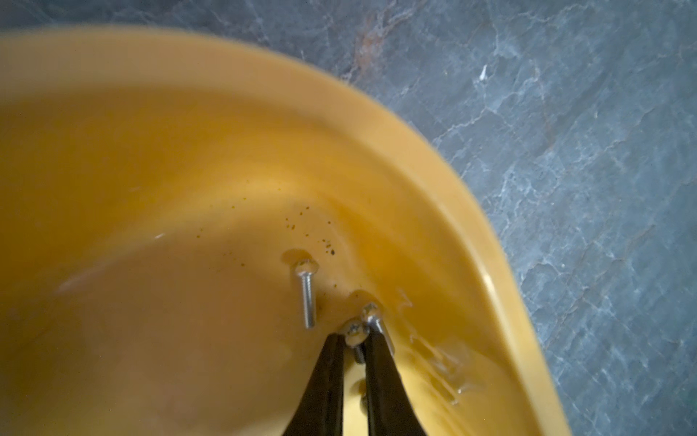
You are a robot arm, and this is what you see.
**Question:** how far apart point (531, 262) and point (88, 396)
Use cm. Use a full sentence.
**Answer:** Going straight from point (531, 262) to point (88, 396) covers 18.7 centimeters.

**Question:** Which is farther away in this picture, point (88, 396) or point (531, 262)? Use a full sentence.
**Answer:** Comparing point (531, 262) and point (88, 396), the more distant object is point (531, 262).

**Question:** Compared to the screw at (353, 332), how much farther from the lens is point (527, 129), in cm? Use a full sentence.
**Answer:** Depth-wise, point (527, 129) exceeds the screw at (353, 332) by 2.8 centimeters.

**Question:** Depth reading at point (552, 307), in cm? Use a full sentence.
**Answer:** The range from the camera to point (552, 307) is 13.0 centimeters.

